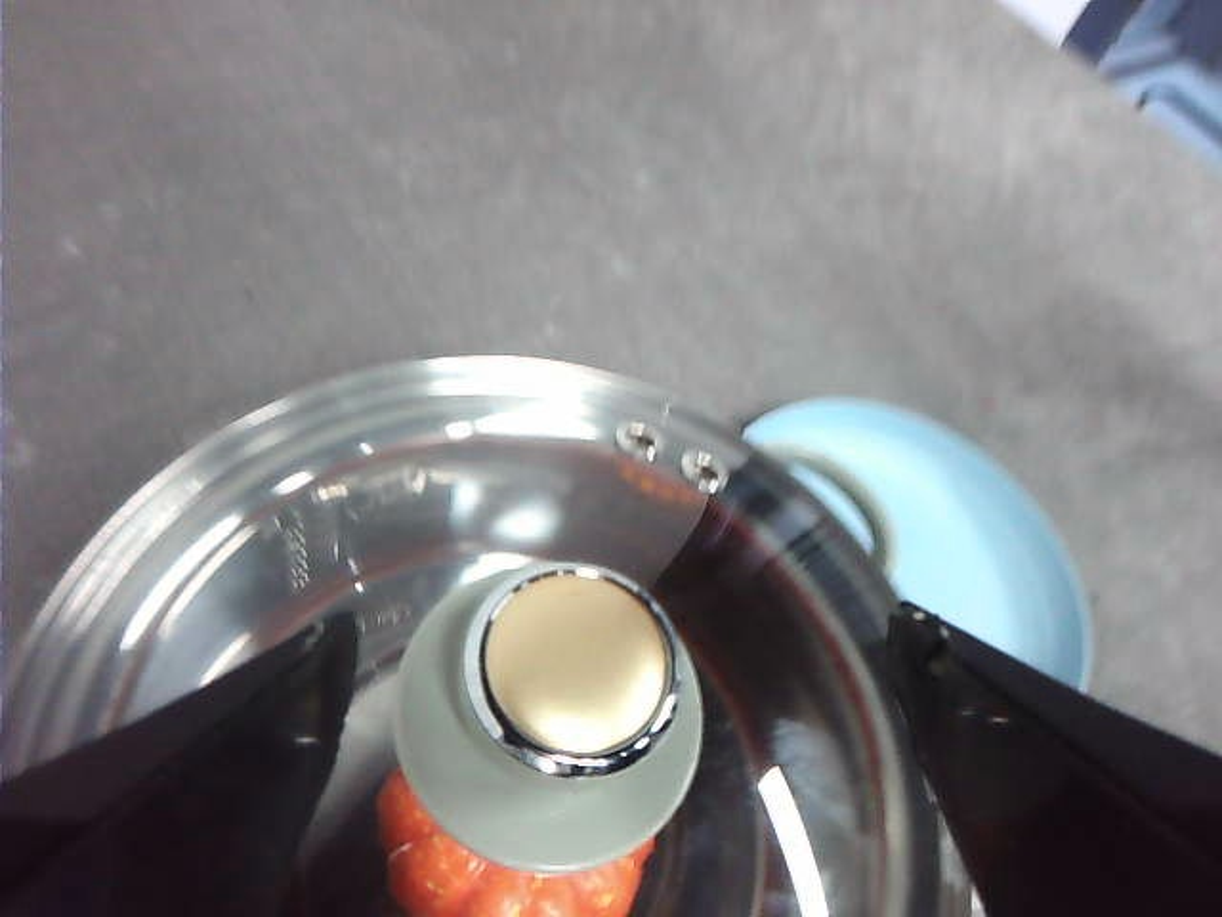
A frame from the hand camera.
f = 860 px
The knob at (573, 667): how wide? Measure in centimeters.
7.0 centimeters
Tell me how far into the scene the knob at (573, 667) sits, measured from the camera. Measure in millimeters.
180 millimeters
